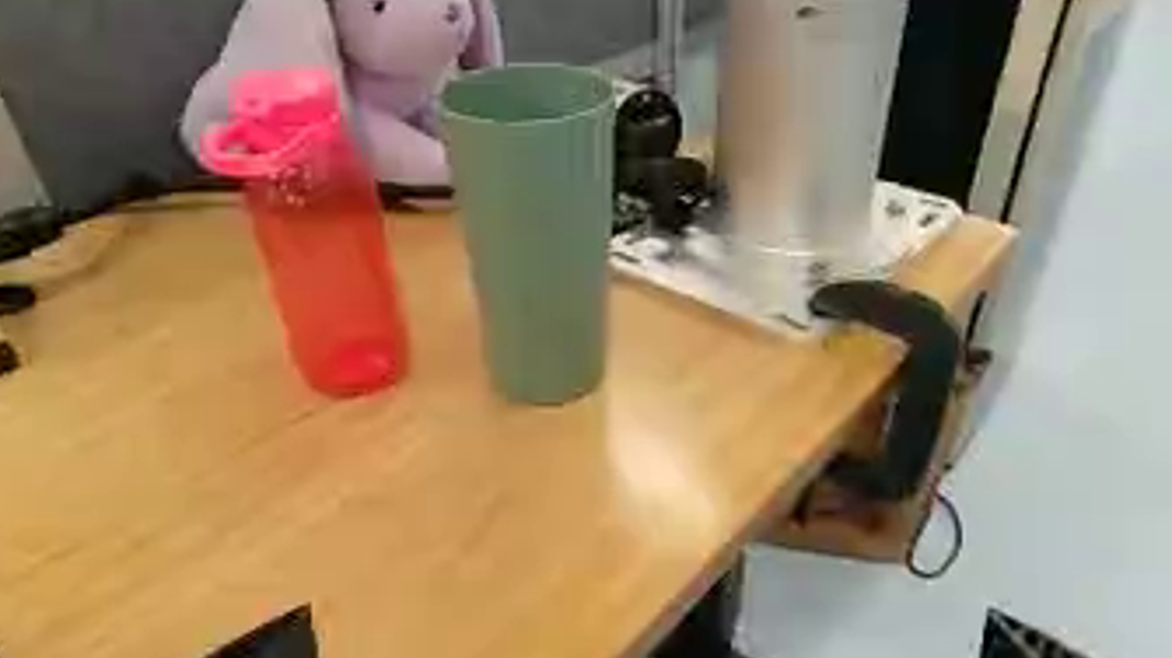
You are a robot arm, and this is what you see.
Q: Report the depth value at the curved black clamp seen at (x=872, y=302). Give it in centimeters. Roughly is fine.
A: 51 cm
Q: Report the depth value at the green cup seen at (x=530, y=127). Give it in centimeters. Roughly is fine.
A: 37 cm
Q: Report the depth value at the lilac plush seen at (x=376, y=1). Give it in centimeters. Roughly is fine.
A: 57 cm
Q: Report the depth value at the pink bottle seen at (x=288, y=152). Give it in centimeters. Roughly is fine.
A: 38 cm
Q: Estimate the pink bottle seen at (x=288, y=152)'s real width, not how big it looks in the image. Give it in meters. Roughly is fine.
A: 0.06 m
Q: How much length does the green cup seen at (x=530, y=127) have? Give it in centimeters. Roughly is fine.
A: 18 cm
